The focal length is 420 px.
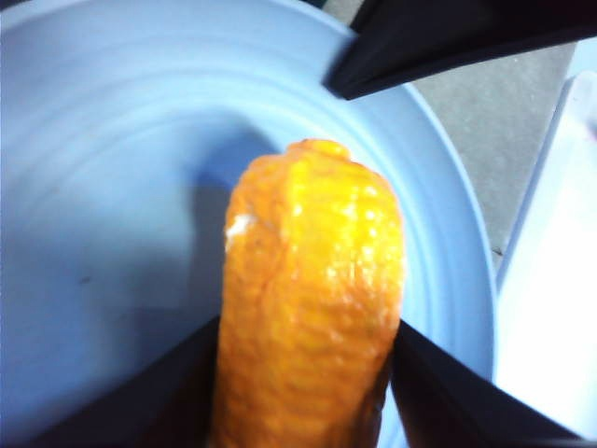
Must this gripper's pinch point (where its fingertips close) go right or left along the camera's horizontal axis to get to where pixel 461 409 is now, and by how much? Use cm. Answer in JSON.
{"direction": "right", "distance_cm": 2.6}

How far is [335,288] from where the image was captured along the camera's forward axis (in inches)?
3.57

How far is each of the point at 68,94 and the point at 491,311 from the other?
182 millimetres

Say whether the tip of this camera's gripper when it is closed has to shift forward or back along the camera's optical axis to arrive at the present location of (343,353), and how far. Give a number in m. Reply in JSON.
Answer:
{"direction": "back", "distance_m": 0.032}

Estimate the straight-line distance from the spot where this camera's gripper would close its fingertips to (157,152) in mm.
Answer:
72

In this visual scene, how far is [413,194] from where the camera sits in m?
0.179

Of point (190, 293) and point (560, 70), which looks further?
point (560, 70)

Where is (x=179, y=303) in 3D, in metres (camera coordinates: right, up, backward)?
(-0.038, -0.024, -0.128)

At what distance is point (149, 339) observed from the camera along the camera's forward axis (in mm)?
119

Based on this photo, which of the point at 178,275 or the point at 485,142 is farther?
the point at 485,142

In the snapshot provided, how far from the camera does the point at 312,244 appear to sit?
0.296 ft

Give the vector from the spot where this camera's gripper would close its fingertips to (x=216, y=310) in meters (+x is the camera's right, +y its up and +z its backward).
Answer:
(-0.031, 0.001, -0.020)

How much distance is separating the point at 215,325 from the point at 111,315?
28 millimetres

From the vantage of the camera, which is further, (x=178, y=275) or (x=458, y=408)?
(x=178, y=275)

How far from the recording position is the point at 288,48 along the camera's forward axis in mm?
138

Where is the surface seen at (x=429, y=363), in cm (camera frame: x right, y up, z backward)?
(2.6, -3.0, -9.1)

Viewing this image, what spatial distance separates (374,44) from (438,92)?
0.187m

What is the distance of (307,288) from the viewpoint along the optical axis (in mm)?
89

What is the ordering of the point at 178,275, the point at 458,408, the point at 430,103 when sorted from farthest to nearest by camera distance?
1. the point at 430,103
2. the point at 178,275
3. the point at 458,408

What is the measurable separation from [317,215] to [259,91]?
0.239 feet

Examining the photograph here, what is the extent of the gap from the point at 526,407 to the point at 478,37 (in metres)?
0.089

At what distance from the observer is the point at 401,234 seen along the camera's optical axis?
102 millimetres

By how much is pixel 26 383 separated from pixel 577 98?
0.408 m

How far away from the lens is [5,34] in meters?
0.095

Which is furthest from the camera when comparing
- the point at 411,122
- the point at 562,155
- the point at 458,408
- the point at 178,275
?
the point at 562,155

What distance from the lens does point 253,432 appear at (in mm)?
91

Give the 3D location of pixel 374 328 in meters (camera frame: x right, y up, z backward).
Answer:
(0.015, -0.023, -0.095)
